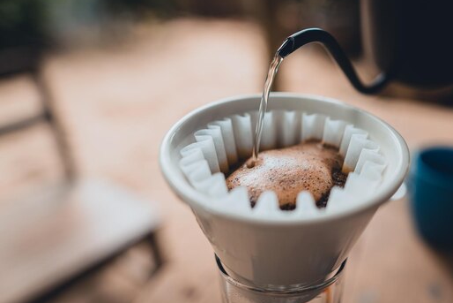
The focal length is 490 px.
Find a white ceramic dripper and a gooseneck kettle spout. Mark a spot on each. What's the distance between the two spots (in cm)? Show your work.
White ceramic dripper: pixel (274, 236), depth ≈ 19.4 cm
Gooseneck kettle spout: pixel (336, 56), depth ≈ 25.3 cm
Offset across the image ≈ 8.9 cm
Depth offset = 25.3 − 19.4 = 5.9 cm
Total distance = √(offset across the image² + depth offset²) = √(8.9² + 5.9²) = 10.7 cm
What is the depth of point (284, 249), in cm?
20.2
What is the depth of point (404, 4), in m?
0.261
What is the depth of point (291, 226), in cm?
18.7
